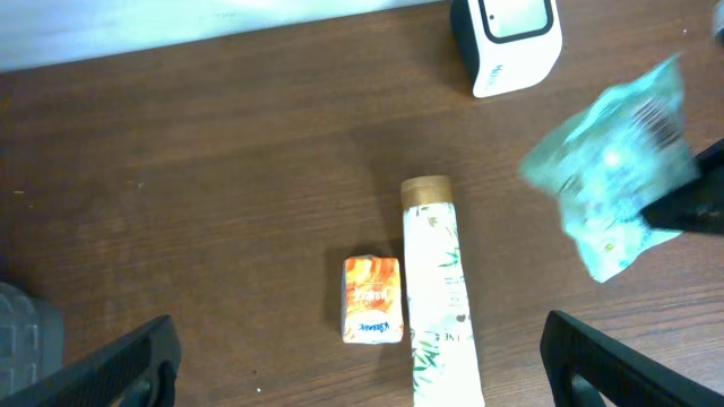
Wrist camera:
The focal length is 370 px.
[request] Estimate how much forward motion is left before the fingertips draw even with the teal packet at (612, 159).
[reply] Around 113 mm.
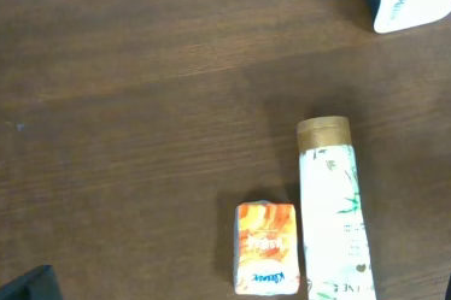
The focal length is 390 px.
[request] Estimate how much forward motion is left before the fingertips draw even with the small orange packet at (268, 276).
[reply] Around 180 mm.
